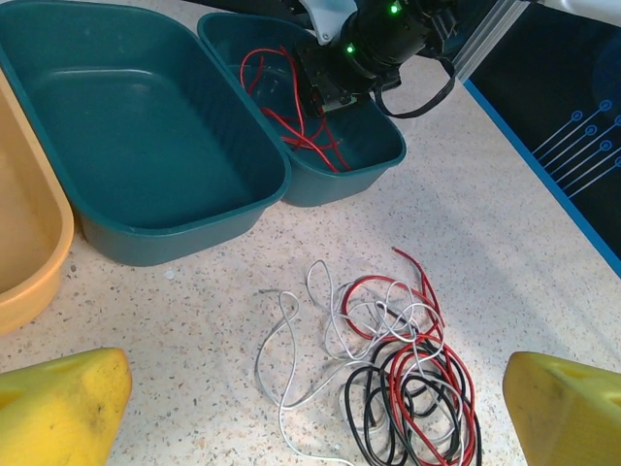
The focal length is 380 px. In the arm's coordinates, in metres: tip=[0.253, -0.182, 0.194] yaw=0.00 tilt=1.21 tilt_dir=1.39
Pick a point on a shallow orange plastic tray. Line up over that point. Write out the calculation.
Shallow orange plastic tray: pixel (35, 211)
Spot straight below the gripper: below the image
Gap right in the image ~ -0.138 m
Gap up in the image ~ 0.143 m
Image right, in the arm's axes = (cos(yaw), sin(yaw)) = (cos(0.00), sin(0.00)) = (1.000, 0.000)
Image up, in the arm's axes = (-sin(yaw), cos(yaw)) = (0.000, 1.000)
Move = gap right * image right + gap up * image up = -0.138 * (1.000, 0.000) + 0.143 * (0.000, 1.000) = (-0.138, 0.143) m
New position = tip + move = (0.253, -0.182) + (-0.138, 0.143) = (0.115, -0.039) m
Distance to move = sqrt((-0.138)**2 + 0.143**2) = 0.199 m
Lined up already (within 0.02 m)? 0.199 >= 0.02, so no
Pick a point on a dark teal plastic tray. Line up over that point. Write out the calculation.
Dark teal plastic tray: pixel (169, 165)
Spot straight below the gripper: below the image
Gap right in the image ~ -0.066 m
Gap up in the image ~ 0.228 m
Image right, in the arm's axes = (cos(yaw), sin(yaw)) = (cos(0.00), sin(0.00)) = (1.000, 0.000)
Image up, in the arm's axes = (-sin(yaw), cos(yaw)) = (0.000, 1.000)
Move = gap right * image right + gap up * image up = -0.066 * (1.000, 0.000) + 0.228 * (0.000, 1.000) = (-0.066, 0.228) m
New position = tip + move = (0.253, -0.182) + (-0.066, 0.228) = (0.187, 0.046) m
Distance to move = sqrt((-0.066)**2 + 0.228**2) = 0.237 m
Lined up already (within 0.02 m)? 0.237 >= 0.02, so no
